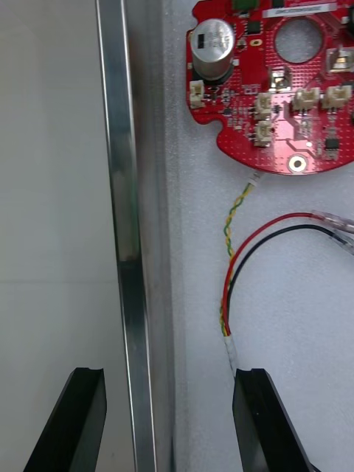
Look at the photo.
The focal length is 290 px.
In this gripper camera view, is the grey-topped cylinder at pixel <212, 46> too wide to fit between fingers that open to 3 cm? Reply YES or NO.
NO.
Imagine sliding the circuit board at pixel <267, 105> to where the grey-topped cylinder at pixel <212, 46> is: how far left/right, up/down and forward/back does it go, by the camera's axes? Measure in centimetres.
Left 2.3 cm, up 1.8 cm, back 0.9 cm.
